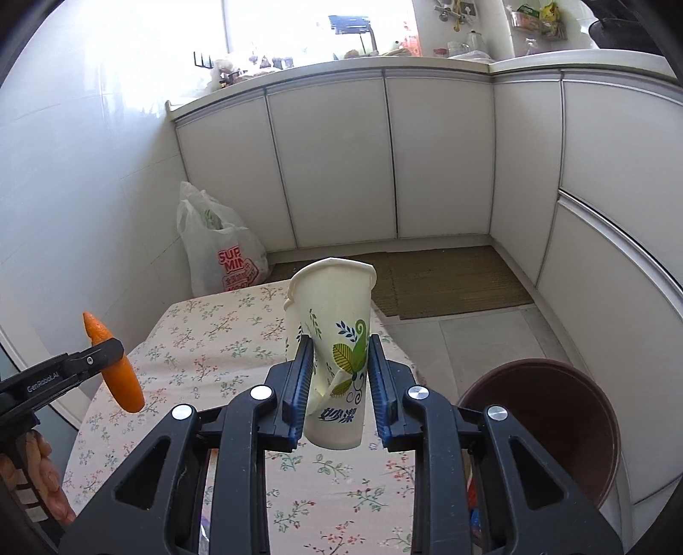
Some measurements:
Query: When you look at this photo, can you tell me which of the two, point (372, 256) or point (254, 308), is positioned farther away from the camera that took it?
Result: point (372, 256)
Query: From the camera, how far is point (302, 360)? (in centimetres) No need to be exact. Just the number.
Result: 10
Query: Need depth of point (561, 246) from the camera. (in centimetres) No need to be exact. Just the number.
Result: 51
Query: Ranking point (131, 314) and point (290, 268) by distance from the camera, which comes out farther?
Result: point (290, 268)
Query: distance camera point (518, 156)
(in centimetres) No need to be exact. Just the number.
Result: 64
